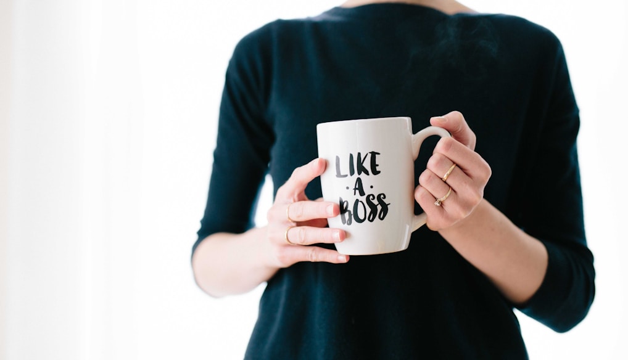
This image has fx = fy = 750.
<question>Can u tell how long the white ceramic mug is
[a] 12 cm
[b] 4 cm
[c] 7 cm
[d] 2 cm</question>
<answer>a</answer>
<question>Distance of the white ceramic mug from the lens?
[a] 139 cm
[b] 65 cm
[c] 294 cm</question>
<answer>b</answer>
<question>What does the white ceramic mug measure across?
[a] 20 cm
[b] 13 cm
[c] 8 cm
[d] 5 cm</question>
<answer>c</answer>
